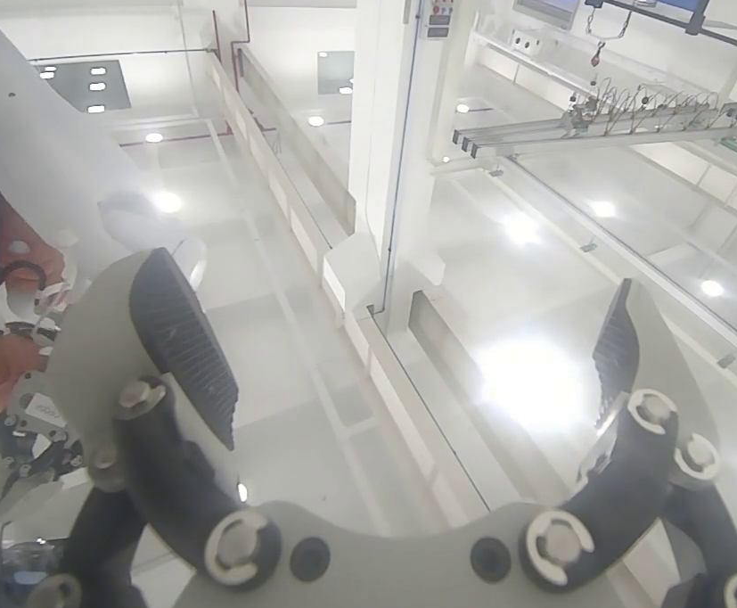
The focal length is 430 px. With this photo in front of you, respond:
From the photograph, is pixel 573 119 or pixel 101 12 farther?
pixel 101 12

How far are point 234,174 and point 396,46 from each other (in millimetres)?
3903

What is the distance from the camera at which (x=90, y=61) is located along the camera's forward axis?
623.0 cm

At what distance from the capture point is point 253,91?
23.587 ft

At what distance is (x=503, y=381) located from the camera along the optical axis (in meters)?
4.77

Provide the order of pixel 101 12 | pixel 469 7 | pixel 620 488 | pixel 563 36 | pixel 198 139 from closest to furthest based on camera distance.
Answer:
pixel 620 488
pixel 469 7
pixel 563 36
pixel 101 12
pixel 198 139

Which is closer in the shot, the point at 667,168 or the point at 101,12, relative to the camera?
the point at 667,168

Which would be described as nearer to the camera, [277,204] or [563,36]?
[563,36]

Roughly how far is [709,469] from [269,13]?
7.74m

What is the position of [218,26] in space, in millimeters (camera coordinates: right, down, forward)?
(-2391, -4369, 6472)

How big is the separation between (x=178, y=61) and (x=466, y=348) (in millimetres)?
6327

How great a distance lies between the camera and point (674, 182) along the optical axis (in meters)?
4.87

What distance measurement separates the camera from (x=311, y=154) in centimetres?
669.8

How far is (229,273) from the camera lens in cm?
614.2

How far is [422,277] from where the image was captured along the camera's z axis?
233.57 inches

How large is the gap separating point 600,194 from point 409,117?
2.72m

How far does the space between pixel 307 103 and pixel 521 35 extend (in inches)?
144.03

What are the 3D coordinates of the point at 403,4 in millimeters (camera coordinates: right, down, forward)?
(319, -2900, 3827)

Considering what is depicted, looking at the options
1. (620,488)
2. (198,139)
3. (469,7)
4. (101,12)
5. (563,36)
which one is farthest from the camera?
(198,139)

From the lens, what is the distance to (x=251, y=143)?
22.340ft

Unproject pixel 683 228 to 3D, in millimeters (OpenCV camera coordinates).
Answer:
(3899, -908, 4813)

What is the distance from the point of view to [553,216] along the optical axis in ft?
16.38

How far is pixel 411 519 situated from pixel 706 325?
3659mm
